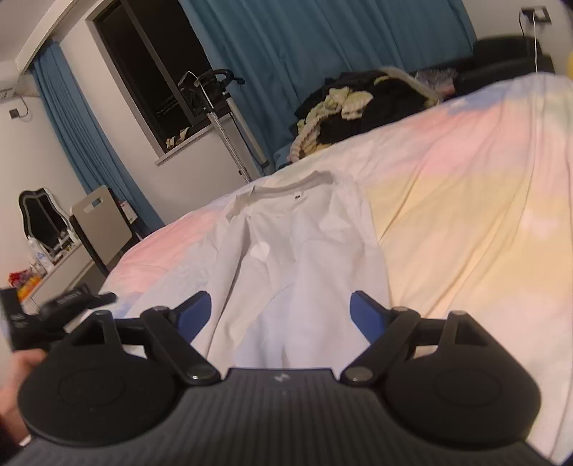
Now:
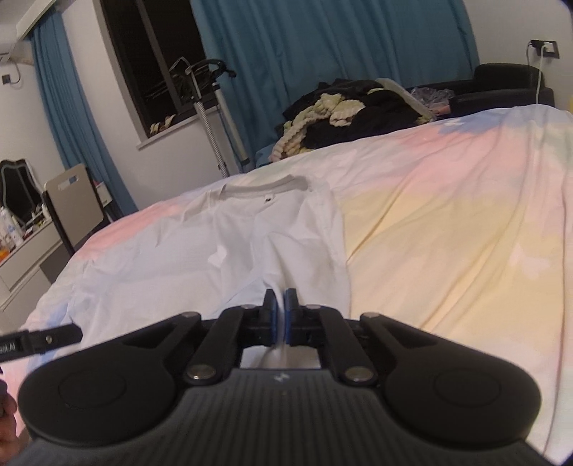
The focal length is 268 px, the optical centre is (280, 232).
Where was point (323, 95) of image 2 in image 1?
[331, 90]
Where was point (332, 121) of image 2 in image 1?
[344, 115]
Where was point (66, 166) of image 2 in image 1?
[87, 190]
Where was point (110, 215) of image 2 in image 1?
[138, 233]
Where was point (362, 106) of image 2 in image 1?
[371, 96]
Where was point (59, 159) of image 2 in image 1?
[79, 184]
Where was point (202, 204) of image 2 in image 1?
[235, 207]
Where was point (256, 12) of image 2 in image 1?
[253, 18]
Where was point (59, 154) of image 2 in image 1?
[79, 179]
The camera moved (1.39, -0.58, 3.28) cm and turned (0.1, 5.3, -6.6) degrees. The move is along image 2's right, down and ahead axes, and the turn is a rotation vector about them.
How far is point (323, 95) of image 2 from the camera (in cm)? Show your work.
Match in image 1: (331, 90)
Lens distortion: too large to triangulate
Estimated depth ≈ 117.3 cm
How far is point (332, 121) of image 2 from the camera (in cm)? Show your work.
Match in image 1: (344, 115)
Lens distortion: too large to triangulate
Estimated depth ≈ 108.7 cm
